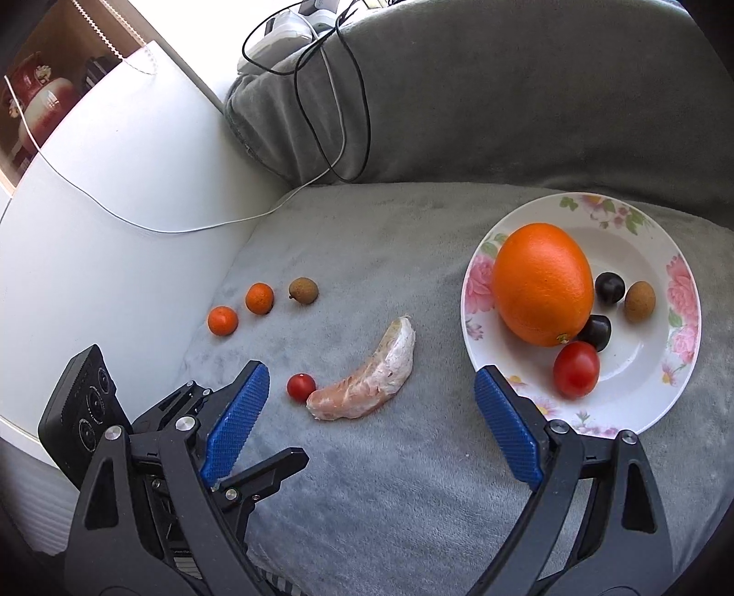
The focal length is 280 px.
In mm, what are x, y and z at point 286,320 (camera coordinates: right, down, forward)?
(-88, 34, 296)

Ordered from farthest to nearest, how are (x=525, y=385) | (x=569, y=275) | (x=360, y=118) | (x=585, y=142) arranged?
(x=360, y=118) > (x=585, y=142) > (x=525, y=385) > (x=569, y=275)

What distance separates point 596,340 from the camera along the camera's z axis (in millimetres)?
129

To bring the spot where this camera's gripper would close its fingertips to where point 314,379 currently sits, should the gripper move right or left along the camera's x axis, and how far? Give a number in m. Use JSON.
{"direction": "left", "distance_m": 0.050}

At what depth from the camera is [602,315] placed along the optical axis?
0.478 feet

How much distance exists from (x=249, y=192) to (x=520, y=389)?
46.5cm

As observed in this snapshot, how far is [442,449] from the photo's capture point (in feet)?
0.53

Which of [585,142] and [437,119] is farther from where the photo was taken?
[437,119]

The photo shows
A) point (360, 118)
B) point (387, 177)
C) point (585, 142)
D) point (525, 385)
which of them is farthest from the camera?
point (387, 177)

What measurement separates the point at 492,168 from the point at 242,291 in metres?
0.35

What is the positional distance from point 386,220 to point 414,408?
0.19m

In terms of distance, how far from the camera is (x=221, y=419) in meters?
0.07

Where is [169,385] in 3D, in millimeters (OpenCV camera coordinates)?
(-319, 154, 350)

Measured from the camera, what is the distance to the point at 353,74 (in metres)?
0.22

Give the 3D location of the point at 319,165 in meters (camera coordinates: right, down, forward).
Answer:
(-0.073, -0.185, 0.389)

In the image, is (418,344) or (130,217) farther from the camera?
(130,217)

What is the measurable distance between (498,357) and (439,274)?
9.5 centimetres

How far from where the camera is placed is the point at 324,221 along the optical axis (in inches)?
13.83

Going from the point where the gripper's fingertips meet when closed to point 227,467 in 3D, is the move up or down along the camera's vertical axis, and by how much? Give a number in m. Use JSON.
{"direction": "down", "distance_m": 0.018}

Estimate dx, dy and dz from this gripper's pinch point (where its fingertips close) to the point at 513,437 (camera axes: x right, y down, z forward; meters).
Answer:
(0.044, 0.010, -0.058)

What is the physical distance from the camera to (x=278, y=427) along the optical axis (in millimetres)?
228

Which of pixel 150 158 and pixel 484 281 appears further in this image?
pixel 150 158

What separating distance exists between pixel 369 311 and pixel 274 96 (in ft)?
0.98

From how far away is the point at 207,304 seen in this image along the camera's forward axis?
0.41 m

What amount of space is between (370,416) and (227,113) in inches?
17.40

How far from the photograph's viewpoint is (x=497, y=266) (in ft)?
0.52

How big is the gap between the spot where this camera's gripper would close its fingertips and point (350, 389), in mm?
75
